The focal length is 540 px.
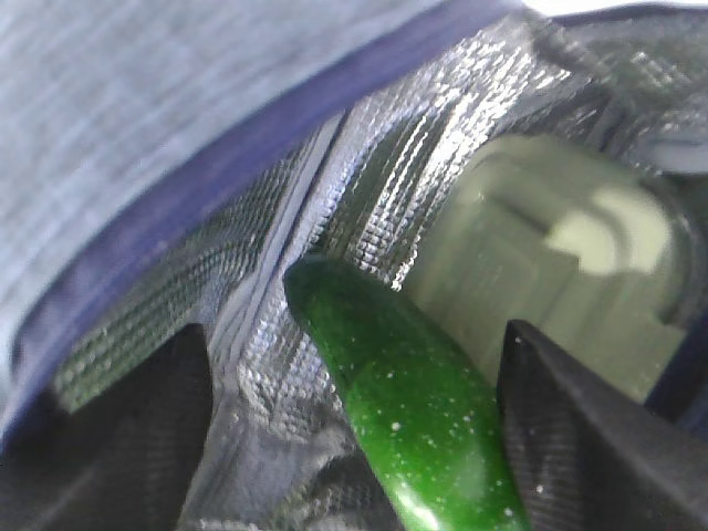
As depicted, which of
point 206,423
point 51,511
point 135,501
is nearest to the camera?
point 51,511

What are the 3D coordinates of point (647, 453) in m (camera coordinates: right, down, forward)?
(0.038, 0.027, 0.071)

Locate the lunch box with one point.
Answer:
(563, 243)

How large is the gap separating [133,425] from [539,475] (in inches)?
2.75

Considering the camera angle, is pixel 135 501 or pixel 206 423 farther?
pixel 206 423

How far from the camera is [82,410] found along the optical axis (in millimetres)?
83

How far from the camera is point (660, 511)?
61mm

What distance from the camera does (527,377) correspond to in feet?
0.335

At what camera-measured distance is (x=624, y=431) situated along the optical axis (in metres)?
0.077

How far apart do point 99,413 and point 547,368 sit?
73 mm

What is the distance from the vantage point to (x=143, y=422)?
86 mm

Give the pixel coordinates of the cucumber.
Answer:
(414, 409)

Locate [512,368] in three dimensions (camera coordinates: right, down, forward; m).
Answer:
(0.031, 0.025, 0.109)

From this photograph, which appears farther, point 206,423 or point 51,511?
point 206,423

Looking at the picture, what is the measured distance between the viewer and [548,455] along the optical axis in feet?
0.310

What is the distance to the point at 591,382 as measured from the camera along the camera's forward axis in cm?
9.1

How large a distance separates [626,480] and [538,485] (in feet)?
0.109

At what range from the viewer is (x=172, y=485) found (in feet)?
0.324

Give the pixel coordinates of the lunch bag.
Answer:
[365,188]
